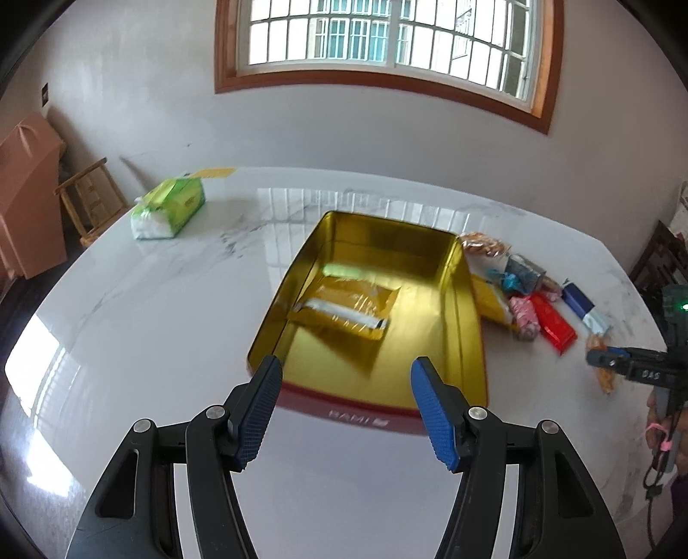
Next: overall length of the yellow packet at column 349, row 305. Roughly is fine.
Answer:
9 cm
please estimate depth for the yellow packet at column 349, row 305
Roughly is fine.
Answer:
25 cm
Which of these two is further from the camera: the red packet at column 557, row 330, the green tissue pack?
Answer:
the green tissue pack
